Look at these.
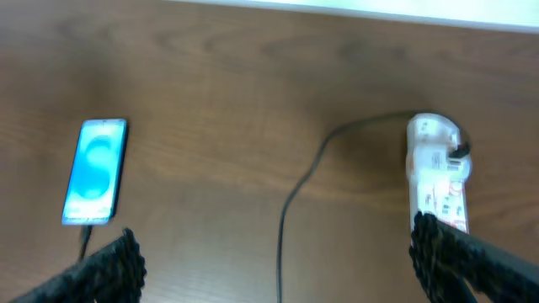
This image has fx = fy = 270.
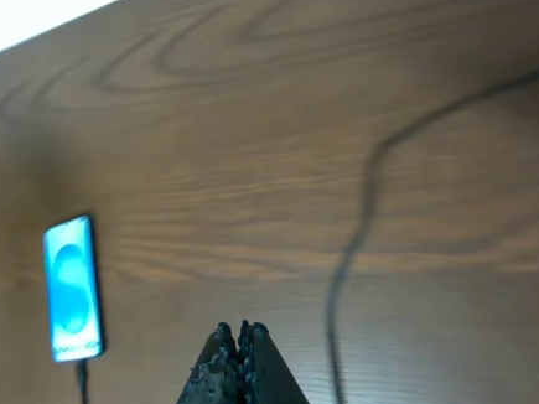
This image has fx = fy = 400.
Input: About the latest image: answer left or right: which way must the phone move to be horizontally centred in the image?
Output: right
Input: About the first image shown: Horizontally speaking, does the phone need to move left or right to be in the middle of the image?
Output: right
